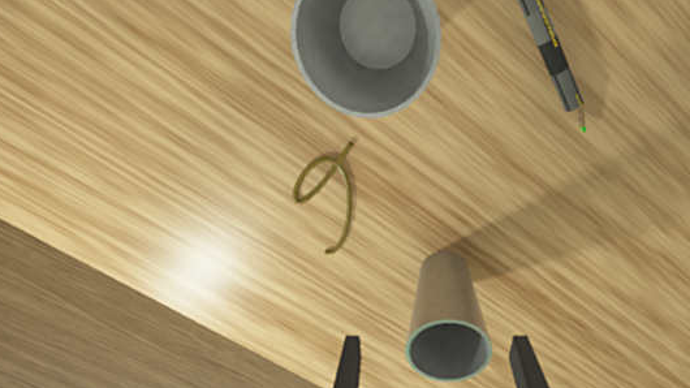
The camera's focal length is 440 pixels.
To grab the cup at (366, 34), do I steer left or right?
I'd say left.
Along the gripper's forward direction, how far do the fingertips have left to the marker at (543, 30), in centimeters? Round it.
The marker at (543, 30): 24 cm.
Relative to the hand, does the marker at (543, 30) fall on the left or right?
Right, no doubt.
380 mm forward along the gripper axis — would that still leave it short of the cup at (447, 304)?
no
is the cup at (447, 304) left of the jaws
no
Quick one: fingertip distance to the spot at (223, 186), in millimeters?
323 mm, roughly.
